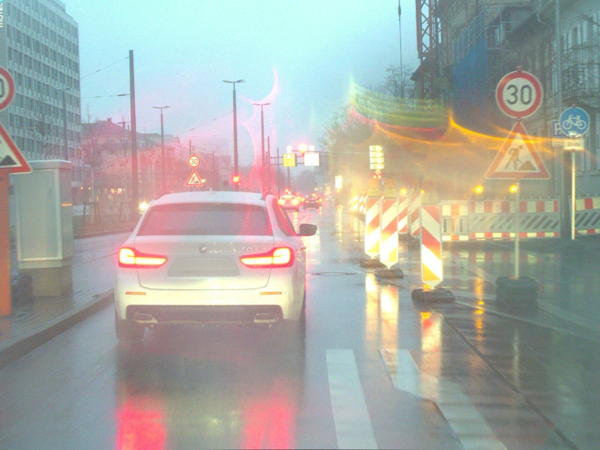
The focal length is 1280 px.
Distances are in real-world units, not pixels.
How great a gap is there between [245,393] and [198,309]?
0.83 metres

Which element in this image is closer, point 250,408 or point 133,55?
point 250,408

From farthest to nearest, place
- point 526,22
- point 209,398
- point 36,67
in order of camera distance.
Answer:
point 526,22, point 36,67, point 209,398

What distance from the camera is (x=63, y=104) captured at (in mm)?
15876

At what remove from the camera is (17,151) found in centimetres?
1580

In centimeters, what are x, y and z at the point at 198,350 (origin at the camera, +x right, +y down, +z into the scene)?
(-87, 107, 1111)

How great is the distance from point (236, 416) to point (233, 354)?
53cm

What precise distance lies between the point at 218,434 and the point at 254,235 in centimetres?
173

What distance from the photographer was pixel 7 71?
15773 mm

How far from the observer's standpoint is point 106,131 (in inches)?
626

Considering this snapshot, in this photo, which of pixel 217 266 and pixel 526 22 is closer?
pixel 217 266

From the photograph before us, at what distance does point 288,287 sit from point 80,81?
19.2 feet

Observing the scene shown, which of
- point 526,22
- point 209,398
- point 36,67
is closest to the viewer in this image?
point 209,398

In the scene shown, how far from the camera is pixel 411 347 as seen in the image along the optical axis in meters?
17.1

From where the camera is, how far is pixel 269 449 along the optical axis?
11070 millimetres

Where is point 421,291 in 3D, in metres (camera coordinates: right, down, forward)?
(1.62, 0.88, 17.11)

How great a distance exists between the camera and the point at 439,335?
16.9 m

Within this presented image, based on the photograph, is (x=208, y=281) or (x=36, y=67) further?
(x=36, y=67)

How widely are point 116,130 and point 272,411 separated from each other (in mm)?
6030

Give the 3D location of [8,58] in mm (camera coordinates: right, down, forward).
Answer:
(-3574, -2029, 15743)

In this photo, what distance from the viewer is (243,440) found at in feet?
36.3

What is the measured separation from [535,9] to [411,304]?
10.2m

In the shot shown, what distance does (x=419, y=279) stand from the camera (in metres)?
17.1
